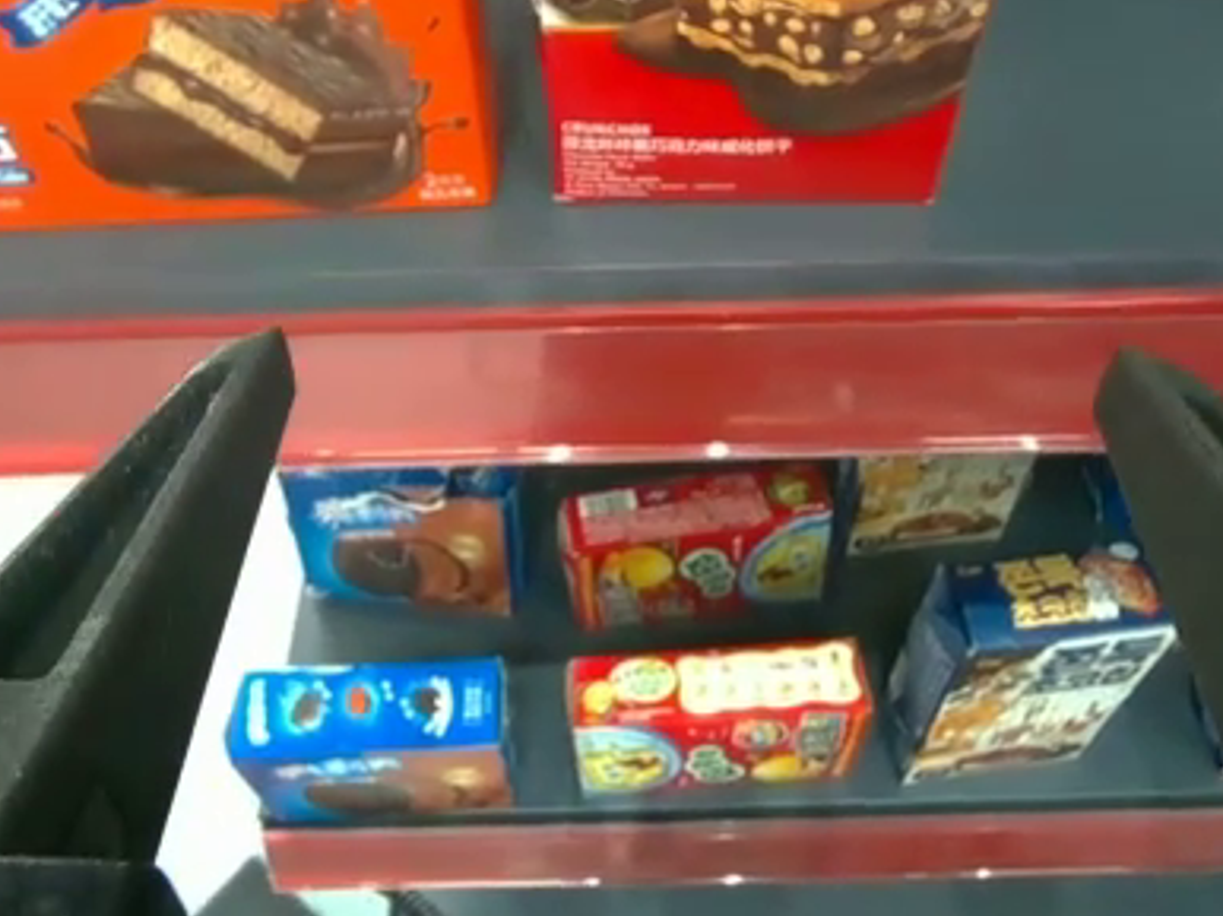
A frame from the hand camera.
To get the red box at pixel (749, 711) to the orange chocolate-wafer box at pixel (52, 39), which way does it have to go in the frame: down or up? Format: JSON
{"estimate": "up"}
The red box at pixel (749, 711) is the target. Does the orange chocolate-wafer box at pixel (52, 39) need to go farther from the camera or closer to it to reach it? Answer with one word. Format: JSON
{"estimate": "farther"}
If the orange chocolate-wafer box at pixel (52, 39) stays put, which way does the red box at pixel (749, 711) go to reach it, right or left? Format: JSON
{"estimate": "left"}
